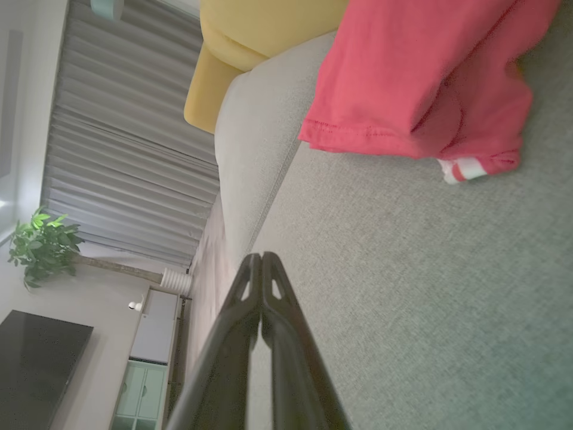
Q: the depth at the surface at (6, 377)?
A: 181.8 centimeters
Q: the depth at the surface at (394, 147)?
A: 17.4 centimeters
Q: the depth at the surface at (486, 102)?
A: 13.9 centimeters
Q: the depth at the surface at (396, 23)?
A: 16.6 centimeters
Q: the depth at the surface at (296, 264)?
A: 27.2 centimeters
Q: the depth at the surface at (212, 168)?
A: 373.5 centimeters
